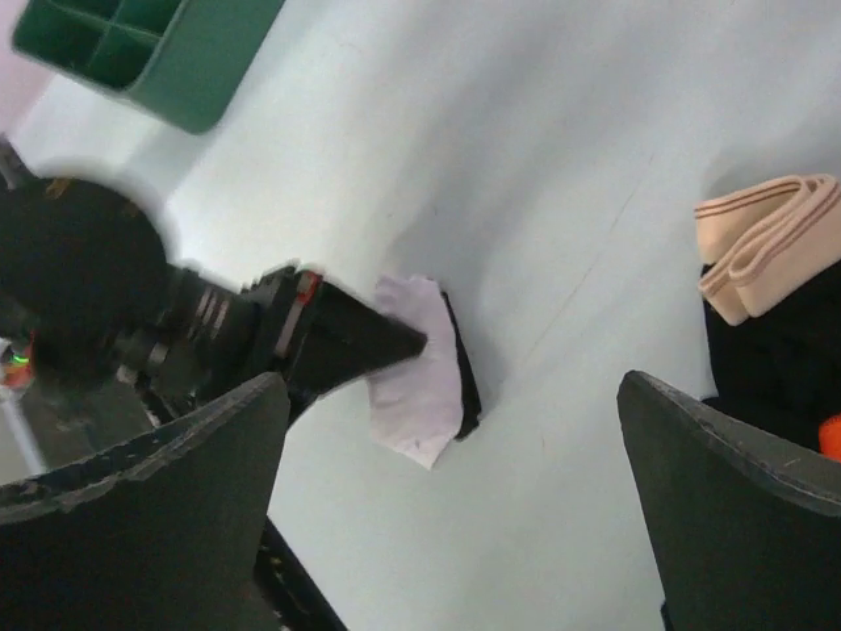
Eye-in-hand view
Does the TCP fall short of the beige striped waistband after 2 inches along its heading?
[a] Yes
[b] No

[a]

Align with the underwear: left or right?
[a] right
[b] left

[b]

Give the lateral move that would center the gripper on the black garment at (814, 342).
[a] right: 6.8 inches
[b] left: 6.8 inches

[a]

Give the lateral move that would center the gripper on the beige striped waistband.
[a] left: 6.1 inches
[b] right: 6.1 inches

[b]

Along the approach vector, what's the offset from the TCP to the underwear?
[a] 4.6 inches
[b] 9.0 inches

[a]

